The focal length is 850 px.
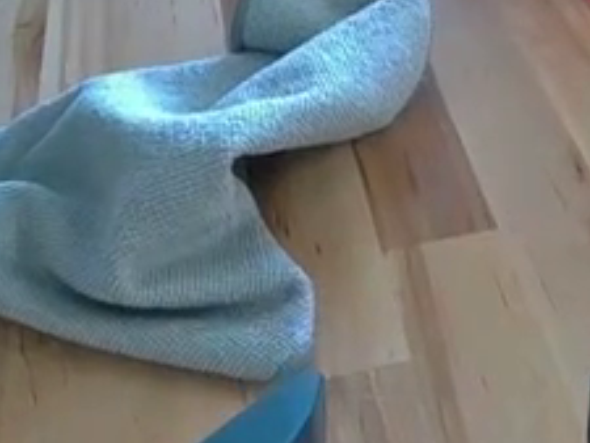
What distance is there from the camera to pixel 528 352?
0.27 m

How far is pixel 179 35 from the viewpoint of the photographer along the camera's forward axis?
42.3cm

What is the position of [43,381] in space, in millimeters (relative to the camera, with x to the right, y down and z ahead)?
(-79, 51, 279)

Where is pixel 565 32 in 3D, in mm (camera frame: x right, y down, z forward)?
(124, -86, 388)

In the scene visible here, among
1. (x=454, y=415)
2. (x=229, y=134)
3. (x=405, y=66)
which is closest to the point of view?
(x=454, y=415)

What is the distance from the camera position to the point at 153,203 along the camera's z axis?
11.26 inches

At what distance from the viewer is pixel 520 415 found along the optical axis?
0.821 feet

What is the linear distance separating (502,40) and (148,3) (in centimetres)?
17.9

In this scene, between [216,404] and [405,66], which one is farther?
[405,66]

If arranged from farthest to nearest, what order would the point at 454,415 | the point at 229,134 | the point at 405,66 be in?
the point at 405,66
the point at 229,134
the point at 454,415

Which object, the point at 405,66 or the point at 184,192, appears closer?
the point at 184,192

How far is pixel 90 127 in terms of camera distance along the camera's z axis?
30.1 cm

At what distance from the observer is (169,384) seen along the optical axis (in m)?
0.27

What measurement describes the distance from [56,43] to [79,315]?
0.19 metres

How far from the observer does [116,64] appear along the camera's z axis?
1.351ft

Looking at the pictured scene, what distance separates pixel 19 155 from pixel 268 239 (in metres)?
0.11

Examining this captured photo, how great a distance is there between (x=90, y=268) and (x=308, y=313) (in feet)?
0.24

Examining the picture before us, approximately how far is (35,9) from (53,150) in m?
0.17

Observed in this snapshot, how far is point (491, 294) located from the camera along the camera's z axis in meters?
0.28

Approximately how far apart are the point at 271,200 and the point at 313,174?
0.069 ft

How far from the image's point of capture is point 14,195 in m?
0.31

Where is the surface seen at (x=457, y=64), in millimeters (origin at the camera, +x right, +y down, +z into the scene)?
(72, -69, 380)
